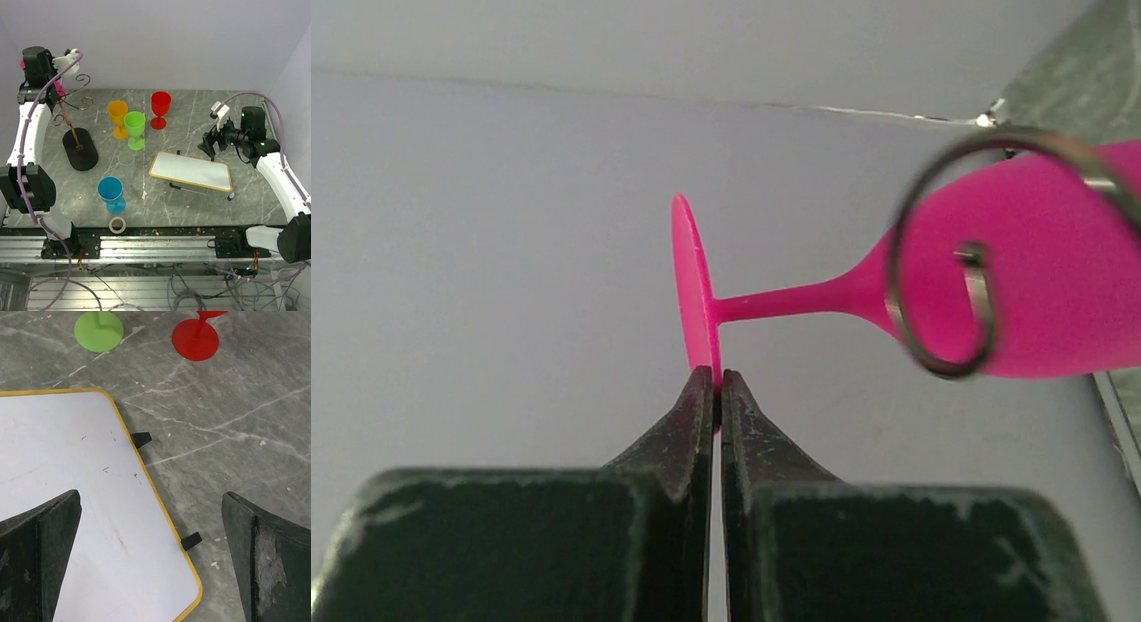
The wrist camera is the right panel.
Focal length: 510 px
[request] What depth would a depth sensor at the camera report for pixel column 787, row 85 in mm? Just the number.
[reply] 418
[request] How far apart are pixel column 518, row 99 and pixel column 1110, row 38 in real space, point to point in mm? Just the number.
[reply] 441
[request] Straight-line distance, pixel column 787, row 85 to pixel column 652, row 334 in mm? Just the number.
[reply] 243
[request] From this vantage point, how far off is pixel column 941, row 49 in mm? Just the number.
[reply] 413
